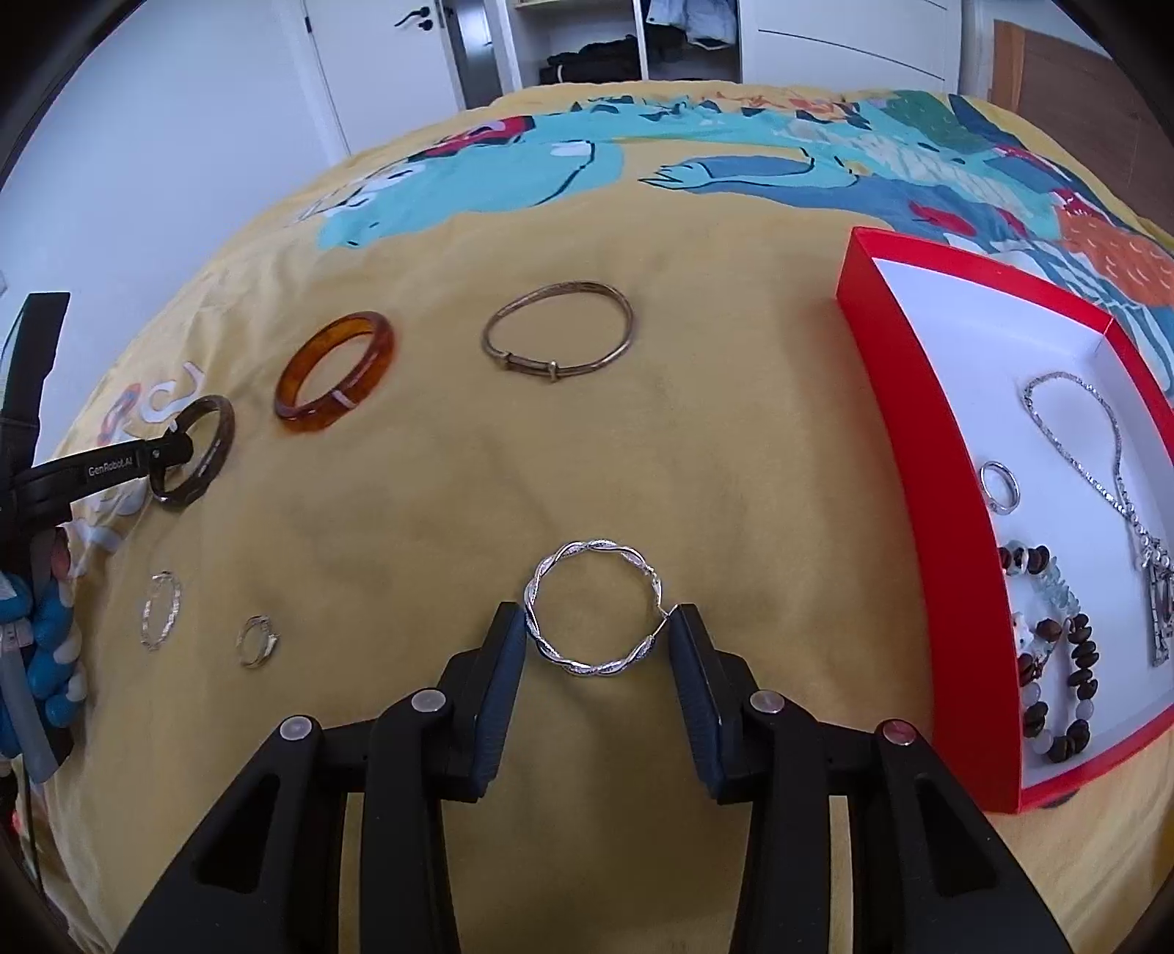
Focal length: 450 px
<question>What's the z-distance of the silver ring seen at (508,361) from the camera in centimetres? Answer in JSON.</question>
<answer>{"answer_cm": 17.9}</answer>
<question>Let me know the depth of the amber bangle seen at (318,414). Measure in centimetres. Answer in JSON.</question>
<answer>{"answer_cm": 17.6}</answer>
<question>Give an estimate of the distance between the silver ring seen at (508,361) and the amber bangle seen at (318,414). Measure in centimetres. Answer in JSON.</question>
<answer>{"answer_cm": 9.3}</answer>
